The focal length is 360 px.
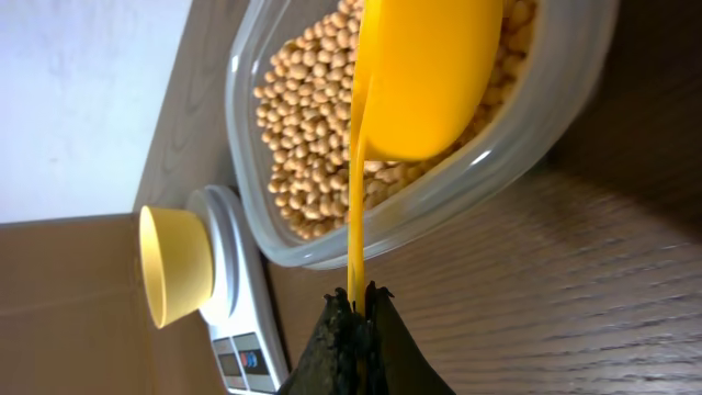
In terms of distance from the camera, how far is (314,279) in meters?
0.272

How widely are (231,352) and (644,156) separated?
381 mm

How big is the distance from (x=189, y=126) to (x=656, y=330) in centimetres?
53.2

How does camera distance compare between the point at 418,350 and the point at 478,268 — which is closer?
the point at 418,350

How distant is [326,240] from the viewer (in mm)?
132

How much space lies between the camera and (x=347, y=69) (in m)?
0.158

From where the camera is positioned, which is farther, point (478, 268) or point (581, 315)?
point (478, 268)

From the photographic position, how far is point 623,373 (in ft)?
0.394

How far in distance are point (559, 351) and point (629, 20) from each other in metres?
0.119

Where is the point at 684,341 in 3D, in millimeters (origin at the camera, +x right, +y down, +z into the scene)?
(102, 44, 107)

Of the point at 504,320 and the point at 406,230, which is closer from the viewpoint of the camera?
the point at 406,230

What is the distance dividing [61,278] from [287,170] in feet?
3.516

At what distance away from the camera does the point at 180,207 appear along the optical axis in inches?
22.80

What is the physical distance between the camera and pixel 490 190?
8.3 centimetres

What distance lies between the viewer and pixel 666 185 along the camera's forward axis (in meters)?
0.108

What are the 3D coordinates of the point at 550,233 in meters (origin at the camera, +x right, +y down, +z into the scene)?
(0.078, 0.014, 0.136)

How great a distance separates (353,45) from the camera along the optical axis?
0.154 m

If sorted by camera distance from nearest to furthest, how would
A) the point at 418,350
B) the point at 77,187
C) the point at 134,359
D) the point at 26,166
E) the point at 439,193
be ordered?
the point at 418,350
the point at 439,193
the point at 26,166
the point at 77,187
the point at 134,359

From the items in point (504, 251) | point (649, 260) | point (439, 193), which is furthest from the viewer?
point (504, 251)

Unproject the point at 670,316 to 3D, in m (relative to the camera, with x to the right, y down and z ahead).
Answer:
(0.100, 0.038, 0.110)

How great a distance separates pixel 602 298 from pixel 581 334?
0.053ft

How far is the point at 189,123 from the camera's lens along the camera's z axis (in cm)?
50.8

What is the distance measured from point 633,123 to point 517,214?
50 millimetres
